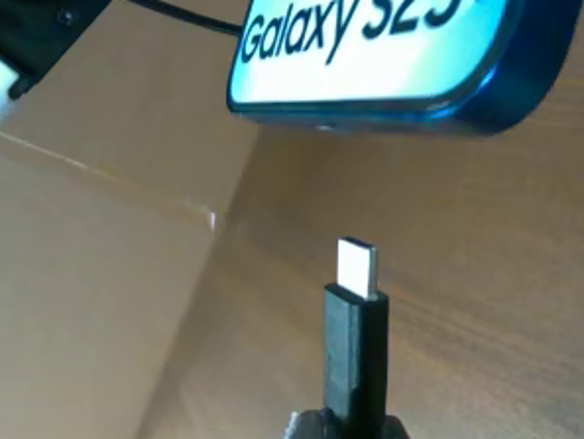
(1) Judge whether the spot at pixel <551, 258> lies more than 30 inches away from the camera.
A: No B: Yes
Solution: A: No
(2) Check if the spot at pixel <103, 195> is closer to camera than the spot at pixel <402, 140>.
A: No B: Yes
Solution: A: No
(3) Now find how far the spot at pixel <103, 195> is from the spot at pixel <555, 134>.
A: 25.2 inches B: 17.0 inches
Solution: A: 25.2 inches
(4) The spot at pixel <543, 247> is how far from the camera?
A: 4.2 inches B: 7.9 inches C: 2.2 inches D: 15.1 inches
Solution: D: 15.1 inches
